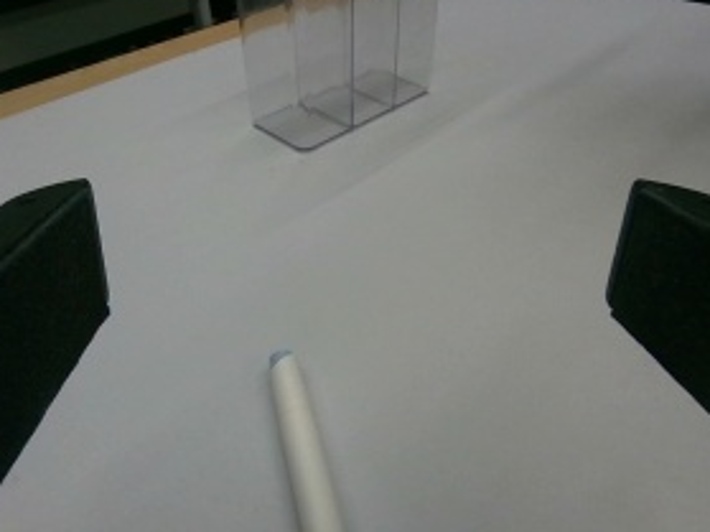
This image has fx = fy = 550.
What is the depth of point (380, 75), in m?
0.375
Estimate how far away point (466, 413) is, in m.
0.208
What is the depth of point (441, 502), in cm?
18.3
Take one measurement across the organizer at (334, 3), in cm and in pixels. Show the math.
True size: about 13.6 cm
Opposite edges: (246, 66), (436, 18)
Size in pixels = sqrt((436 - 246)^2 + (66 - 18)^2) = 196 px
